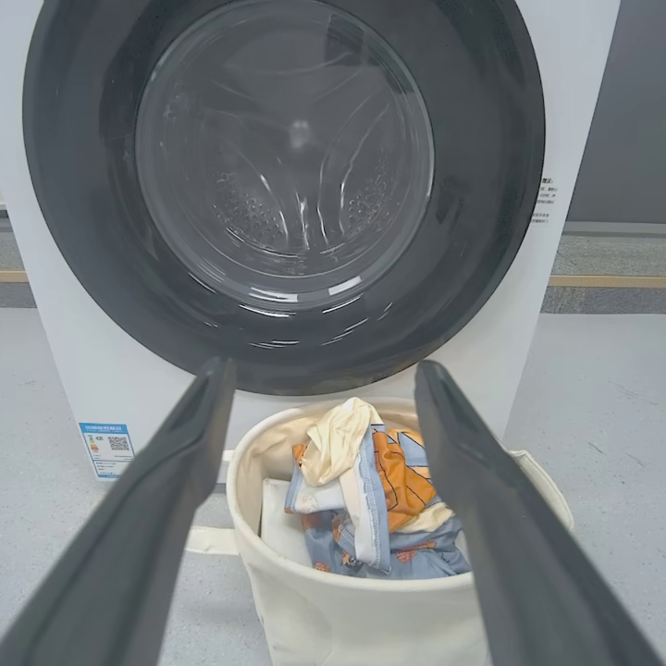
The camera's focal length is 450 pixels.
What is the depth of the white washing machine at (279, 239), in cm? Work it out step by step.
True size ≈ 63.2 cm
Edge pixels: (17, 239), (558, 239)
Size in pixels = 558 − 17 = 541 px
Distance = focal length × true size ÷ size in pixels = 450 × 63.2 ÷ 541 = 52.6 cm
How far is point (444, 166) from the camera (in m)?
0.470
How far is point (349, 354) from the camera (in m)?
0.565
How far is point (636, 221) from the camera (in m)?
1.691
